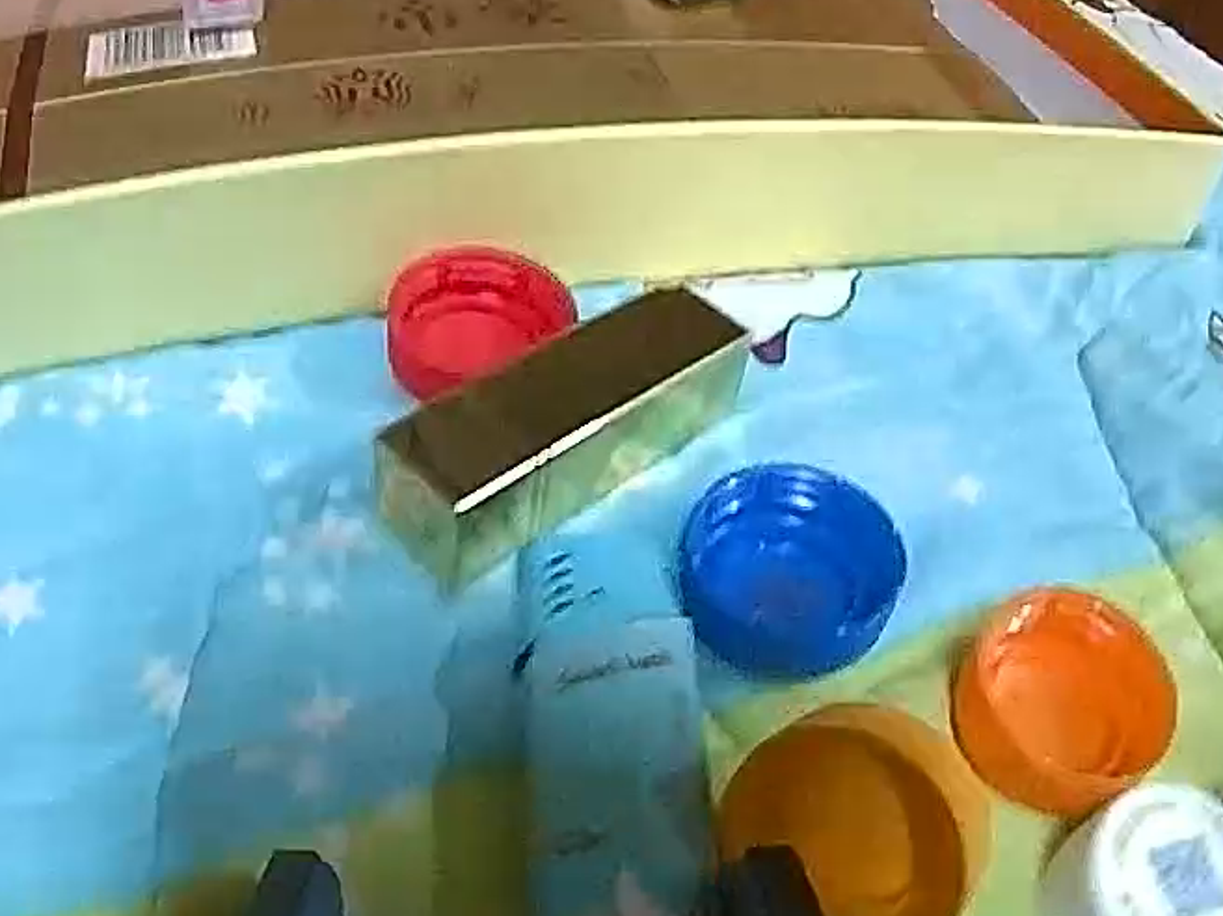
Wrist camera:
Prompt: To crop this photo so the blue cap seen at (790, 570) is cut out but the red cap seen at (479, 309) stays in, which side should be trimmed: left or right?
Response: right

Prompt: If the red cap seen at (479, 309) and the blue cap seen at (790, 570) traded places, would the red cap seen at (479, 309) end up to the right or left of the blue cap seen at (790, 570)?
Response: right

Prompt: If you slide a sheet of paper up over the printed photo from its bottom edge, which of the red cap seen at (479, 309) or the blue cap seen at (790, 570) gets hidden first?
Response: the blue cap

